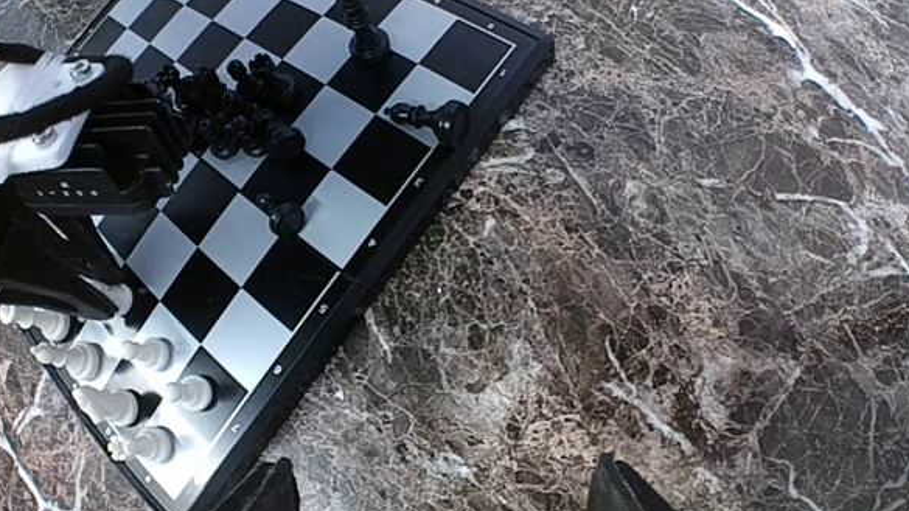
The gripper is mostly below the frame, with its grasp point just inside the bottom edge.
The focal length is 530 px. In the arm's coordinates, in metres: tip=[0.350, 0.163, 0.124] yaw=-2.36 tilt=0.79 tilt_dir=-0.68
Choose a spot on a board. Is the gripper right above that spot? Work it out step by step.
Board: at (254, 306)
Spot straight below the gripper: (476, 445)
Gap right in the picture ~ -0.091 m
Gap up in the picture ~ 0.056 m
Picture right, in the arm's axes = (cos(yaw), sin(yaw)) = (cos(-2.36), sin(-2.36)) = (-0.710, -0.704)
Picture up, in the arm's axes = (-sin(yaw), cos(yaw)) = (0.704, -0.710)
Move = gap right * picture right + gap up * picture up = -0.091 * (-0.710, -0.704) + 0.056 * (0.704, -0.710) = (0.104, 0.024) m
New position = tip + move = (0.350, 0.163) + (0.104, 0.024) = (0.454, 0.187) m
Distance to move = sqrt(0.104**2 + 0.024**2) = 0.107 m
Lined up (within 0.02 m)? 0.107 >= 0.02, so no
